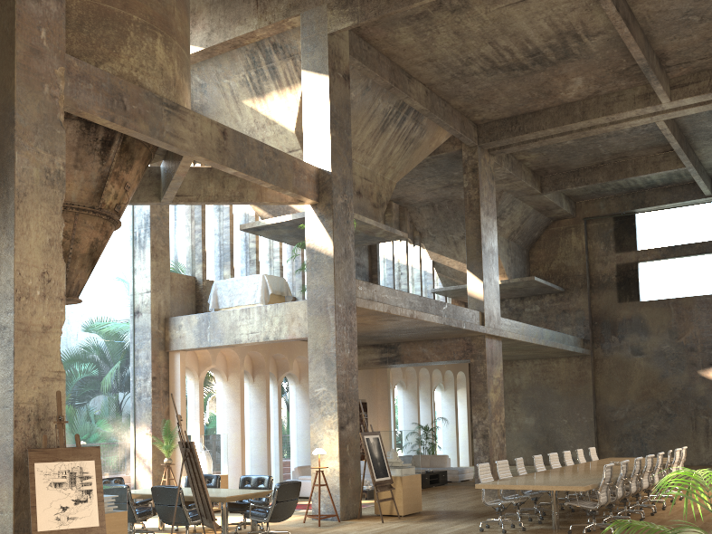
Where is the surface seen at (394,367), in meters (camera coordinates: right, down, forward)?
(1.23, 3.18, 24.92)

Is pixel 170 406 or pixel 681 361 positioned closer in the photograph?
pixel 170 406

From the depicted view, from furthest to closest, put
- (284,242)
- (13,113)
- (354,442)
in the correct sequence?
(284,242) > (354,442) > (13,113)

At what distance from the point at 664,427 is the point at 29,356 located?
23.6m

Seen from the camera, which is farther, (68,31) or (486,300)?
(486,300)

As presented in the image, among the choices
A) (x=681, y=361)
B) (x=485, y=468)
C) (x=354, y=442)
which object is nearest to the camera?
(x=485, y=468)

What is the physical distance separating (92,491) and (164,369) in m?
9.09

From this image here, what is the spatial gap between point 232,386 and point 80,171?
318 inches

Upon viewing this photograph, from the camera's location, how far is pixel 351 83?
57.6 ft

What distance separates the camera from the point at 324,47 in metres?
15.1

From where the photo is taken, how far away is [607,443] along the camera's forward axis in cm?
2745

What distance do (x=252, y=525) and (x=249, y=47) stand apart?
9.69 meters

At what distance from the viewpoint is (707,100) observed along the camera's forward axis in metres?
18.9

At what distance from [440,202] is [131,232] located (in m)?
31.8

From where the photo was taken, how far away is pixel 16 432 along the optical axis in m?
7.70

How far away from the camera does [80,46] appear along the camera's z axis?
1079 centimetres

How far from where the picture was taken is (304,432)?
20490 mm

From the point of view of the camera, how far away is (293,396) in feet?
201

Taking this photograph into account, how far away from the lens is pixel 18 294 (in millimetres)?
7985

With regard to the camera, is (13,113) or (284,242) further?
(284,242)

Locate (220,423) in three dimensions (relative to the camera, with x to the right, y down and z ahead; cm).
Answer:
(-958, 1098, 5504)

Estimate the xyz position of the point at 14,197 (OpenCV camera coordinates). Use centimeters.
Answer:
(-348, -70, 814)

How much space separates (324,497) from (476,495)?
516 cm
